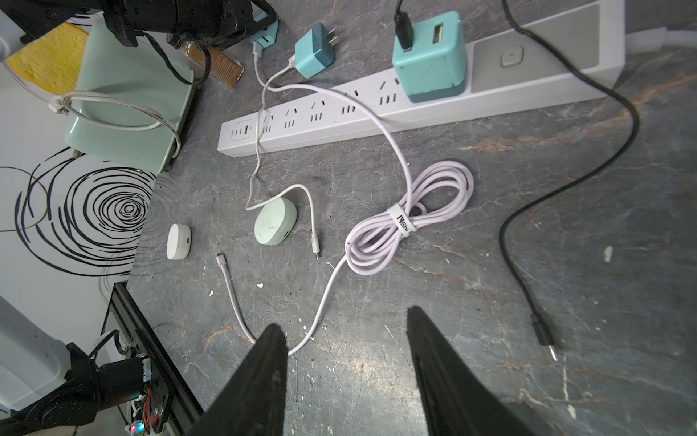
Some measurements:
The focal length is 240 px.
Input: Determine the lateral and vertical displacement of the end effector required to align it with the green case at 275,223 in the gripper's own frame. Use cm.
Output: left by 8.6, down by 5.2
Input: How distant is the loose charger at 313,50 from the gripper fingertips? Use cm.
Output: 34.4
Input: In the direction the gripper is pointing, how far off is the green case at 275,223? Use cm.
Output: 20.1
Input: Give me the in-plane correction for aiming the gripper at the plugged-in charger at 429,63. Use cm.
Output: right by 5.9, up by 10.2
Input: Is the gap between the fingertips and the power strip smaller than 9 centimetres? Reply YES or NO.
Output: NO
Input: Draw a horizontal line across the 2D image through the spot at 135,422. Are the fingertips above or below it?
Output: above
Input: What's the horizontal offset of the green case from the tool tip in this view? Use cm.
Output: left by 8.6
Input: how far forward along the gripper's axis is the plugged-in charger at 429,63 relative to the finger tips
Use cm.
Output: 13.9
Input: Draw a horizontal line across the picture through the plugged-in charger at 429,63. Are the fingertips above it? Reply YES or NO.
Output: NO
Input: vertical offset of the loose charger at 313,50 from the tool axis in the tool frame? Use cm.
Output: up by 12.8
